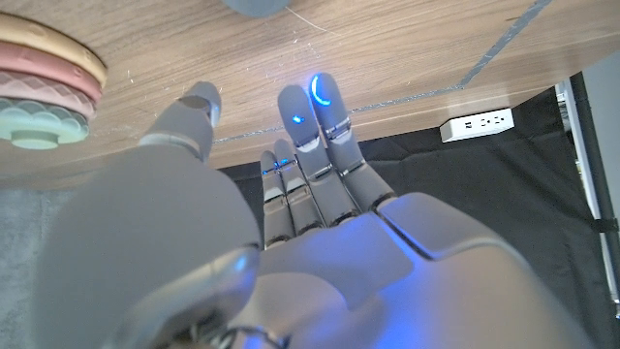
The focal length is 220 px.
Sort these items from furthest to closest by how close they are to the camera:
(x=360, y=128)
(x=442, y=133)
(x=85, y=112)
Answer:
(x=442, y=133), (x=360, y=128), (x=85, y=112)

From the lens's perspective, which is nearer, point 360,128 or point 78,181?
point 360,128

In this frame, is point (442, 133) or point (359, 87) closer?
point (359, 87)

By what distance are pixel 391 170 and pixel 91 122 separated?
660 millimetres

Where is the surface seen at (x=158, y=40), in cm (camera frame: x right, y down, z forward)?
(-13.4, -11.7, 19.8)

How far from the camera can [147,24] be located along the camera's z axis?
0.181 m

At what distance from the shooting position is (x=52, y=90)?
17.3 cm

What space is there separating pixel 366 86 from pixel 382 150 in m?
0.348

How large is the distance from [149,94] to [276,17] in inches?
7.75

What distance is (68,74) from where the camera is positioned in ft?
0.592

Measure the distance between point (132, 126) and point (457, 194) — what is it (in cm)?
74.9

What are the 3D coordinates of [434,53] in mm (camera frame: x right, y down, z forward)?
(165, -147, 277)

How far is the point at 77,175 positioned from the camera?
60.9cm

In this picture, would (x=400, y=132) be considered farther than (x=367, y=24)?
Yes

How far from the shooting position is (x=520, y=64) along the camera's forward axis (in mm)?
335

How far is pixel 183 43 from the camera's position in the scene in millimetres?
206

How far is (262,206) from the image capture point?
2.398ft

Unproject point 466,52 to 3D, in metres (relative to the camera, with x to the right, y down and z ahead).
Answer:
(0.211, -0.153, 0.284)

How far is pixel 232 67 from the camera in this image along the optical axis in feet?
0.817

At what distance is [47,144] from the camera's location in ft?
0.614

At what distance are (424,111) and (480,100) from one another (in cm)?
11.3

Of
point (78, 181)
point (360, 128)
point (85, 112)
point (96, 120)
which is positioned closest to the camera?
point (85, 112)

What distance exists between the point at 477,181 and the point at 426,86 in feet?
1.210
